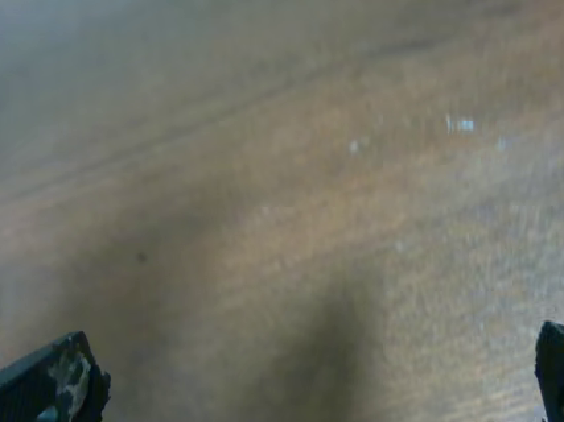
Give me the range from the camera to pixel (1, 282). Report lengths in centimeters.
Answer: approximately 25.4 cm
Give me the range from the camera to pixel (153, 116). Report lengths in centimeters.
Answer: approximately 28.0 cm
Give me the range from the camera to pixel (391, 161). Report lengths in centimeters.
Answer: approximately 21.5 cm
Give me the range from the camera to pixel (213, 207). Report lengths in centimeters.
Answer: approximately 23.4 cm
